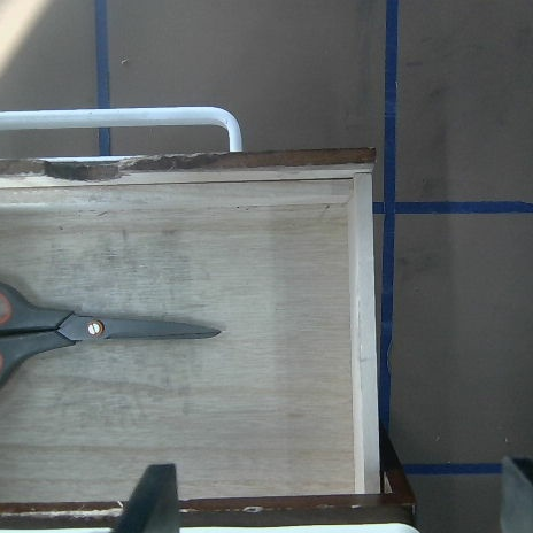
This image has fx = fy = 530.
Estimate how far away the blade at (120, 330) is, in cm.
33.8
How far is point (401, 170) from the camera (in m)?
0.454
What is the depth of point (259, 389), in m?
0.351
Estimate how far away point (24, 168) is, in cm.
28.2
